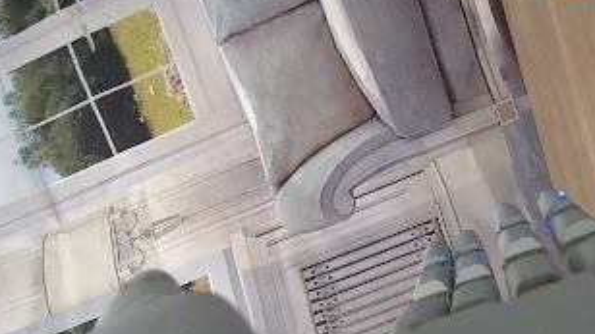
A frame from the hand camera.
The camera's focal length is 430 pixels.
So how far away from us is the point at (109, 253) in this picture? No need to be exact. approximately 26 inches
Estimate how far from the lens the point at (317, 4) is. No need to be exact. approximately 22 inches
The point at (362, 43) is less than 30 inches from camera, true? Yes or no? yes
Give the depth of the point at (39, 33) relative to the camera. No need to be exact. approximately 27 inches
which of the point at (12, 58) and the point at (250, 157) does the camera see from farther away the point at (12, 58)
Could you work out the distance between the point at (250, 157) and the point at (55, 215)? No need to be exact. approximately 11 inches
